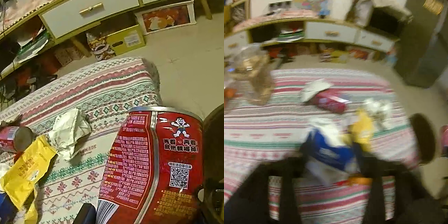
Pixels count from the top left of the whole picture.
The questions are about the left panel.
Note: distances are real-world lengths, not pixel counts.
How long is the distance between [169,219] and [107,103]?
28.9cm

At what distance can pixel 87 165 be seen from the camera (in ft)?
0.967

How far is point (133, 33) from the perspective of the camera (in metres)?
0.997

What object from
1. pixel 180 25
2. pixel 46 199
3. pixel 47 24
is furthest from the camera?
pixel 180 25

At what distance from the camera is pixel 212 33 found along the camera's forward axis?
3.102ft

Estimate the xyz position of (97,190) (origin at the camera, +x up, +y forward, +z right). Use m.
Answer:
(-0.103, 0.262, -0.021)

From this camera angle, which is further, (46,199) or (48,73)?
(48,73)

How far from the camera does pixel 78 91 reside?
423 millimetres

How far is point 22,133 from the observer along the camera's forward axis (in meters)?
0.361

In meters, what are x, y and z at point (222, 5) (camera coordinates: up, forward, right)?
(0.712, 1.035, 0.637)

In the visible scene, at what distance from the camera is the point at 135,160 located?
102 millimetres

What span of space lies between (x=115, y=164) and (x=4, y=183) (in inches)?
10.42

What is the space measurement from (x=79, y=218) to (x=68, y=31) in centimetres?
106.7

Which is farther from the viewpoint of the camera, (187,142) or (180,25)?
(180,25)

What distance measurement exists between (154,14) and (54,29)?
528 millimetres

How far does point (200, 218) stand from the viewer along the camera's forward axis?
0.086 m

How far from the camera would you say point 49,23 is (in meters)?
0.966
